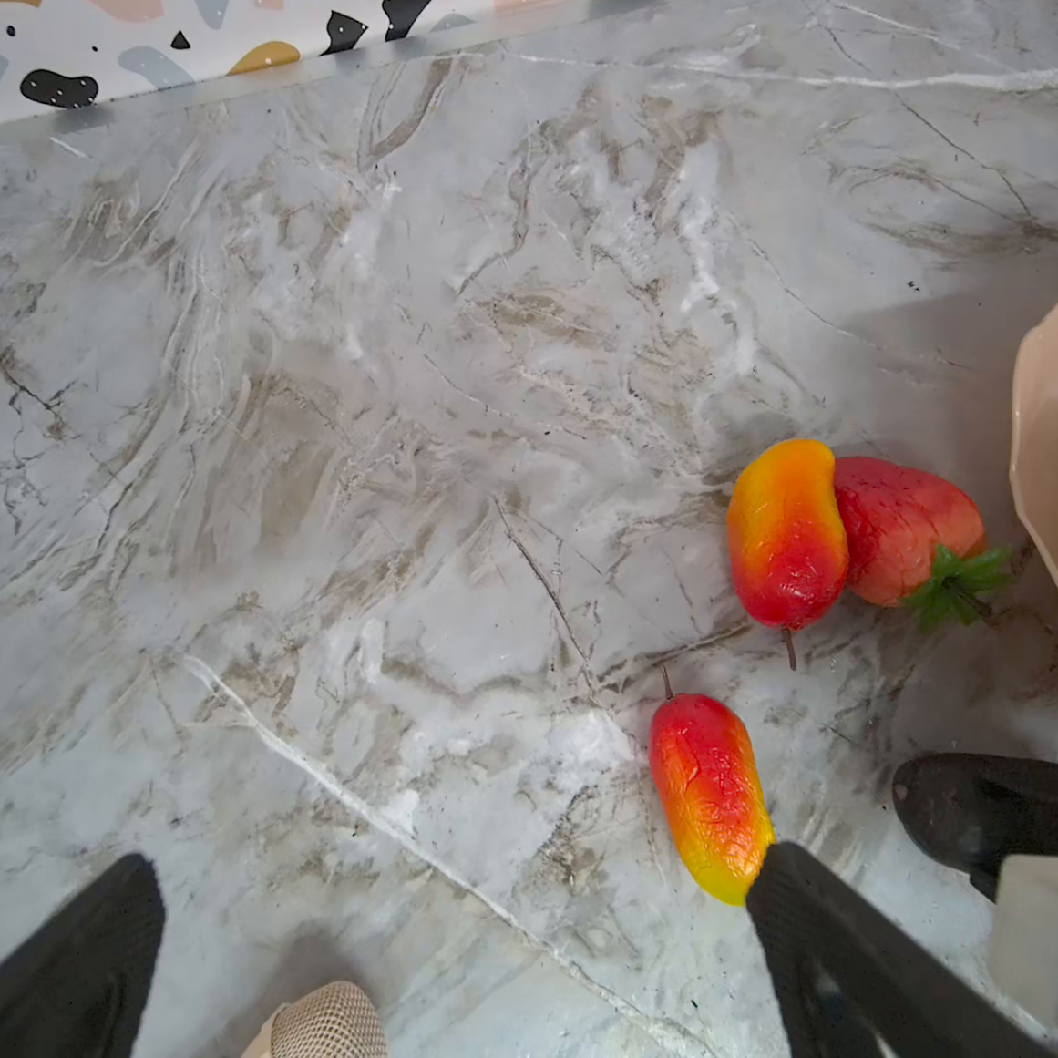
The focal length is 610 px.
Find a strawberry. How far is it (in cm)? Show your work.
Position in the image: (913, 524)
Edge pixels: (882, 605), (941, 478)
Size in the image = sqrt((941 - 882)^2 + (605 - 478)^2) = 140 px
True size ≈ 5.7 cm
Depth = focal length * true size / size in the image = 610 * 5.7 / 140 = 24.8 cm
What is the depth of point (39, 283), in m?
0.37
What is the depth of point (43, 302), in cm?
37.0
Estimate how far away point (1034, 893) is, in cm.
15.5
